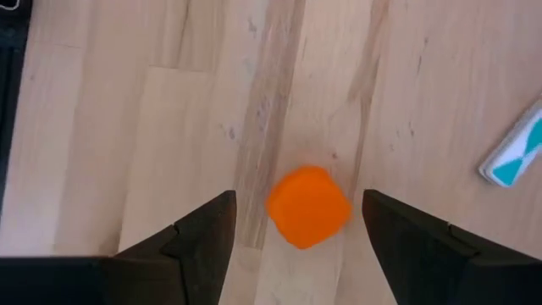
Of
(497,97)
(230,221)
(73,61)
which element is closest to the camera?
(230,221)

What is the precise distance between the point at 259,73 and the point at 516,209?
16.3 cm

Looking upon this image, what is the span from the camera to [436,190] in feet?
0.500

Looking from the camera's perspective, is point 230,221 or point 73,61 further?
point 73,61

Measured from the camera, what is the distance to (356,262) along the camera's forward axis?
0.158 m

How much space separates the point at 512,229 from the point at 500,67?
0.089 metres

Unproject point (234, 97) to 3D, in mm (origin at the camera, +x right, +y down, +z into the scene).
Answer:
(-24, -35, 168)

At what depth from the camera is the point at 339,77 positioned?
0.523ft

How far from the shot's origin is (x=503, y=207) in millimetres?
148

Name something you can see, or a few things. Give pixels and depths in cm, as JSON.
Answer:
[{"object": "blocky orange fruit", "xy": [308, 207], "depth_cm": 13.1}]

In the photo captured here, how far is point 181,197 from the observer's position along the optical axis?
0.566 ft

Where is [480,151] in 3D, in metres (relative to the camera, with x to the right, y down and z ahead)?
(0.115, -0.001, 0.149)

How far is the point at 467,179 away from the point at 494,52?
71 millimetres

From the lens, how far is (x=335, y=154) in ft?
0.524

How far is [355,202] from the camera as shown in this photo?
15.8 centimetres

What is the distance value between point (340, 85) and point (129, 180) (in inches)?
5.75

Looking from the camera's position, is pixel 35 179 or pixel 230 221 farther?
pixel 35 179

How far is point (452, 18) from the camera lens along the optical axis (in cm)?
15.1
